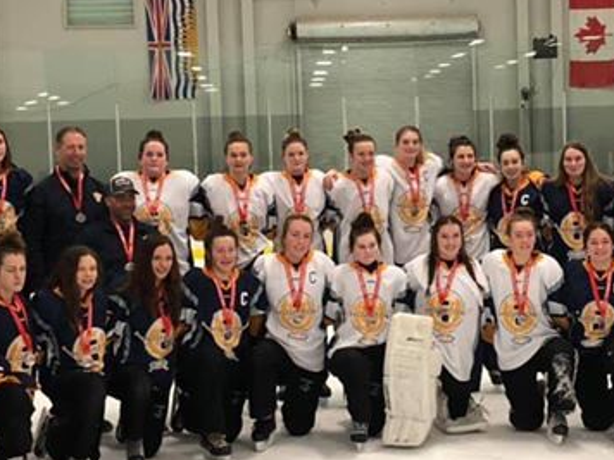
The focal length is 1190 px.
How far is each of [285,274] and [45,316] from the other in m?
0.98

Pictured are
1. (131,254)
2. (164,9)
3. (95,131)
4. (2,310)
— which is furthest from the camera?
(164,9)

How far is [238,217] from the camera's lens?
5.22 m

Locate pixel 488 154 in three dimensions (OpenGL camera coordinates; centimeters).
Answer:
(176, 74, -1150)

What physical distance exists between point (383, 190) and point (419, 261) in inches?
28.9

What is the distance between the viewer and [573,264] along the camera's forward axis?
451cm

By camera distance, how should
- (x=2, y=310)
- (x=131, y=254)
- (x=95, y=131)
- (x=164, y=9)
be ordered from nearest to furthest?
(x=2, y=310)
(x=131, y=254)
(x=95, y=131)
(x=164, y=9)

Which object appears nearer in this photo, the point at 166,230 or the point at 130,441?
the point at 130,441

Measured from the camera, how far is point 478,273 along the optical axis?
4.64 meters

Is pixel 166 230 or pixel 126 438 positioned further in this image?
pixel 166 230

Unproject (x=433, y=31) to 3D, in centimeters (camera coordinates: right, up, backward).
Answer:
(142, 222, -1333)

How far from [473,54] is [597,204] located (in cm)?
670

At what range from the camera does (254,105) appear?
11.3 metres

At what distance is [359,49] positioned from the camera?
452 inches

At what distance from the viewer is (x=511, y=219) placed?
4.74 metres

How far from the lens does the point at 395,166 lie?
5404 millimetres

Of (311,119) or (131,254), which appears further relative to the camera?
(311,119)

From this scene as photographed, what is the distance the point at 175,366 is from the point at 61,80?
7.40 metres

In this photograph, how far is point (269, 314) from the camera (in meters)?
4.59

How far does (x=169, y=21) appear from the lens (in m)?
13.6

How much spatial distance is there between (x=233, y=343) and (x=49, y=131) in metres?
6.99

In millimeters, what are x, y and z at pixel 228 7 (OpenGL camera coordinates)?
(-886, 2524, -13653)

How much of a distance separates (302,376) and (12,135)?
23.7 feet
